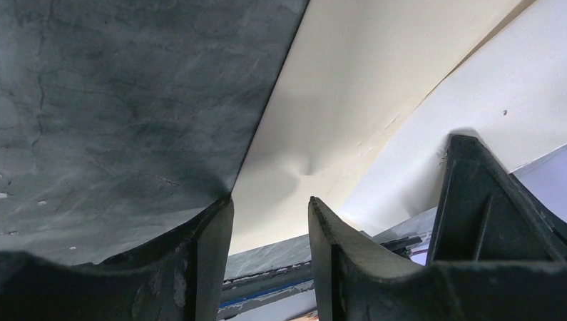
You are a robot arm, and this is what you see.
Between point (301,286) and point (264,33), which is further from where the shot was taken? -> Point (301,286) is further away.
What's the straight distance from point (289,217) over to point (503,73) (cm)? -> The distance is about 13.8 centimeters.
How much distance separates the camera from point (289,217) (cm)? -> Close to 20.0 centimeters.
Is it more than 50 centimeters from the camera to point (252,230)? (yes/no) -> No.
Which has the larger distance to the camera, point (503,73) or point (70,231)? -> I think point (503,73).
Guess how far point (320,191) is from the lens. Give it in cm. -> It's roughly 18.7 centimeters from the lens.
